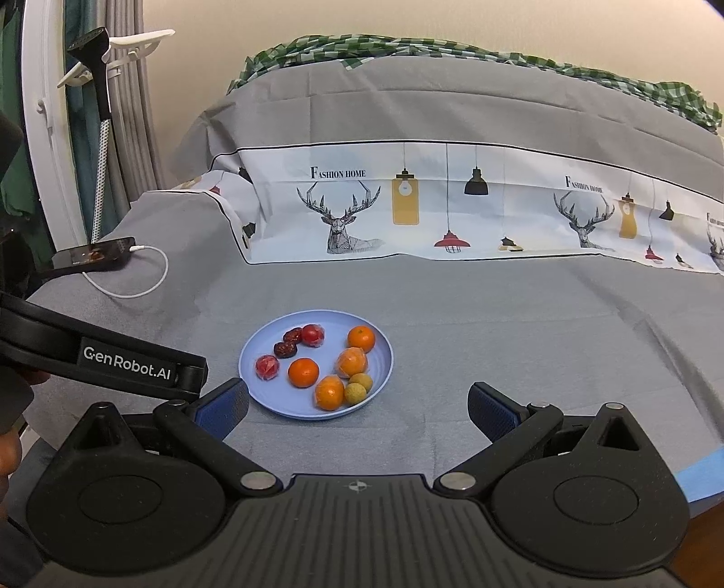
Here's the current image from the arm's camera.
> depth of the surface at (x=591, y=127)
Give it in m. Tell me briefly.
About 0.612 m.
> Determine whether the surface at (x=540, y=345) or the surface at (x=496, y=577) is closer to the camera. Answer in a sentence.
The surface at (x=496, y=577) is nearer.
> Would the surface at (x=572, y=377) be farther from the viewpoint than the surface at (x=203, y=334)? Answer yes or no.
no
